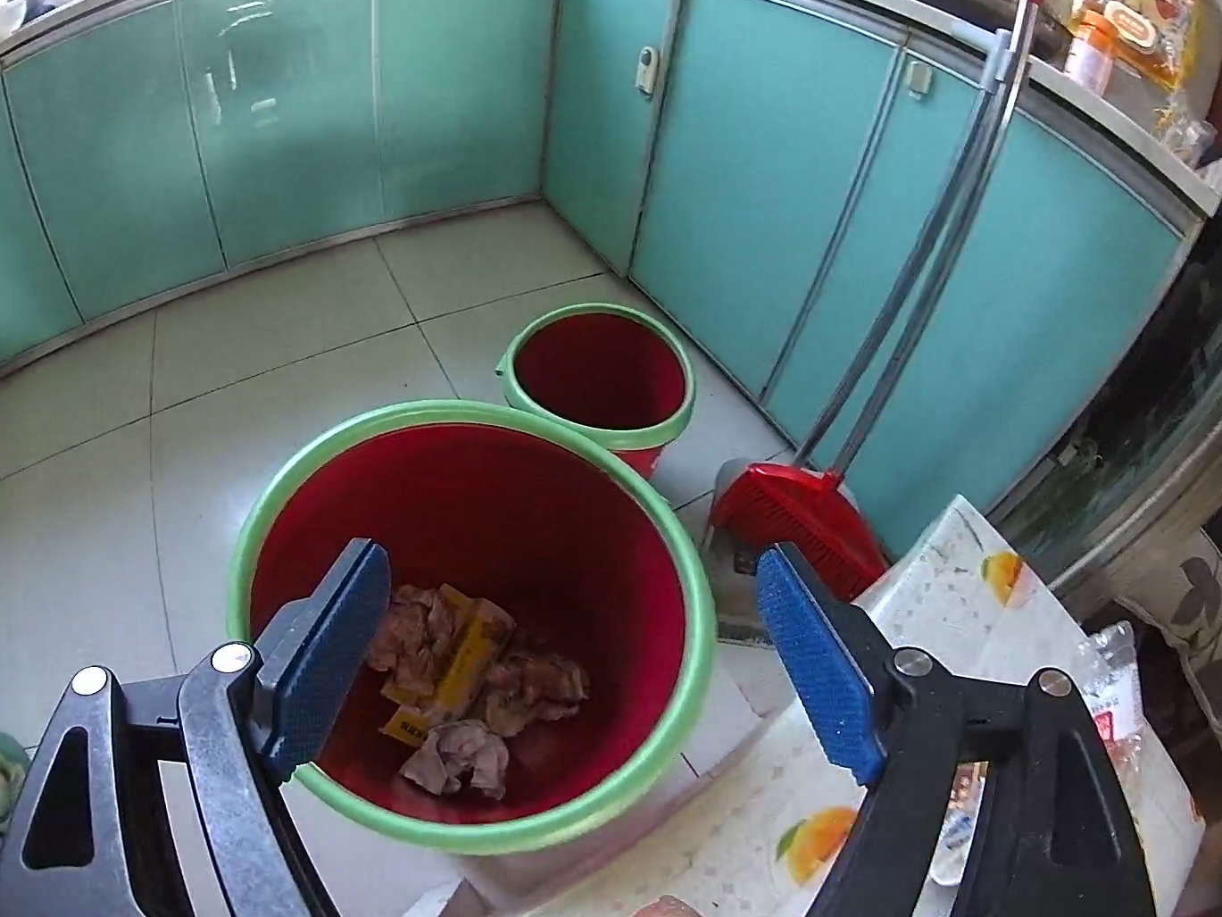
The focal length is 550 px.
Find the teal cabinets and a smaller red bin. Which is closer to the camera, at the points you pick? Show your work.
Teal cabinets: pixel (788, 171), depth ≈ 72.9 cm
Smaller red bin: pixel (601, 377), depth ≈ 82.7 cm
Compare the depths: 72.9 < 82.7
Closer to the camera: teal cabinets
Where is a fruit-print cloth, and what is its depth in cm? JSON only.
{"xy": [967, 600], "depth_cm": 28.4}
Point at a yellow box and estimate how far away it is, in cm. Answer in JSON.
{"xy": [467, 662], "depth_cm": 40.9}
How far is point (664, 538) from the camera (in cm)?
28.1
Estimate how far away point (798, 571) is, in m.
0.097
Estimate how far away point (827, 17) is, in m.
0.553
